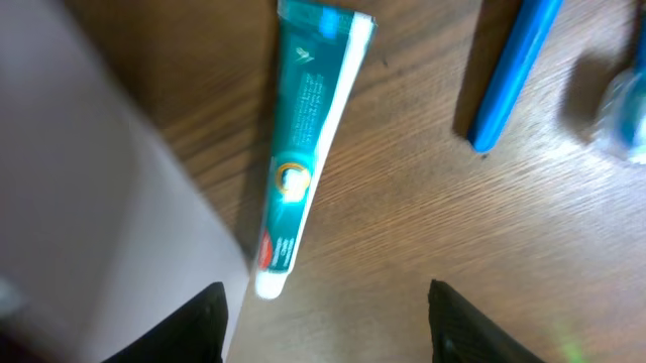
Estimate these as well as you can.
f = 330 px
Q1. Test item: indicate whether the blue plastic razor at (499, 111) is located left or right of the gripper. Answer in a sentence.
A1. With respect to the fingers, the blue plastic razor at (499, 111) is located on the right.

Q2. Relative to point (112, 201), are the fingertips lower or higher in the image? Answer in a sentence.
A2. The fingertips are lower in the image.

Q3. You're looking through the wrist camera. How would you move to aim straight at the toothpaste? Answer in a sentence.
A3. The planar move that aligns the end effector with the toothpaste is 0.2 centimetres to the right and 7.1 centimetres up.

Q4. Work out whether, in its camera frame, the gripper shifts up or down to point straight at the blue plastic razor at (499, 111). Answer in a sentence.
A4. In the wrist camera image, pointing straight at the blue plastic razor at (499, 111) requires the gripper to move up.

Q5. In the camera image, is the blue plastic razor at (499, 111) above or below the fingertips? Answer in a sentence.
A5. In the camera image, the blue plastic razor at (499, 111) is above the fingertips.

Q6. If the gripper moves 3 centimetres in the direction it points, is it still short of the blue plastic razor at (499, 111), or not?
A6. yes

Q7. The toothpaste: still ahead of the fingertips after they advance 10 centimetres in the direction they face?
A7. no

